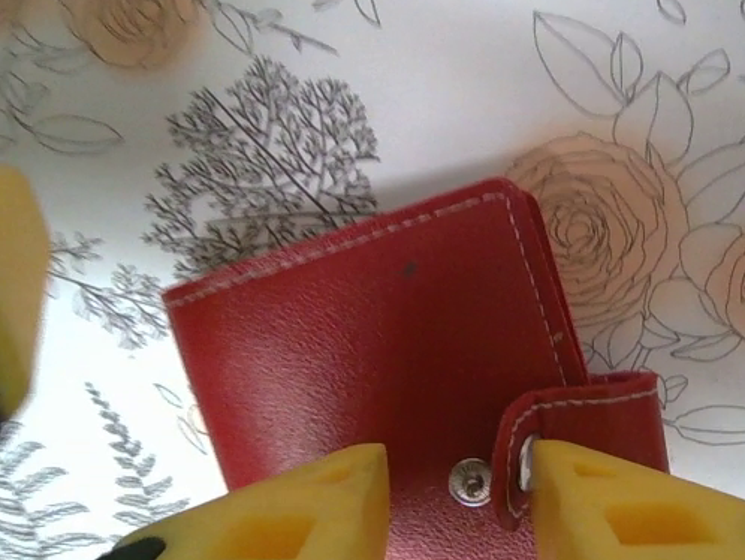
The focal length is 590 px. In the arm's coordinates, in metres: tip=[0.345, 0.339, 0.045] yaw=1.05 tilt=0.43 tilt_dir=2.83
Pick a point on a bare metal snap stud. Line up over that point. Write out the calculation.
Bare metal snap stud: at (471, 484)
Going straight down, the gripper lands at: (463, 456)
Error right in the picture ≈ 0.002 m
Error up in the picture ≈ -0.005 m
Picture right, in the arm's axes = (cos(yaw), sin(yaw)) = (cos(1.05), sin(1.05)) = (0.498, 0.867)
Picture up, in the arm's axes = (-sin(yaw), cos(yaw)) = (-0.867, 0.498)
Move = error right · picture right + error up · picture up = 0.002 · (0.498, 0.867) + (-0.005) · (-0.867, 0.498) = (0.005, -0.001) m
Goal = tip + move = (0.345, 0.339) + (0.005, -0.001) = (0.350, 0.338) m
Distance to move = √(0.005² + (-0.001)²) = 0.005 m
Lined up already (within 0.02 m)? 0.005 < 0.02, so yes
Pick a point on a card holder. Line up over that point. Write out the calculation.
Card holder: at (374, 336)
Going straight down, the gripper lands at: (463, 456)
Error right in the picture ≈ -0.015 m
Error up in the picture ≈ 0.020 m
Picture right, in the arm's axes = (cos(yaw), sin(yaw)) = (cos(1.05), sin(1.05)) = (0.498, 0.867)
Picture up, in the arm's axes = (-sin(yaw), cos(yaw)) = (-0.867, 0.498)
Move = error right · picture right + error up · picture up = -0.015 · (0.498, 0.867) + 0.020 · (-0.867, 0.498) = (-0.025, -0.003) m
Goal = tip + move = (0.345, 0.339) + (-0.025, -0.003) = (0.320, 0.336) m
Distance to move = √((-0.025)² + (-0.003)²) = 0.025 m
Lined up already (within 0.02 m)? 0.025 ≥ 0.02, so no
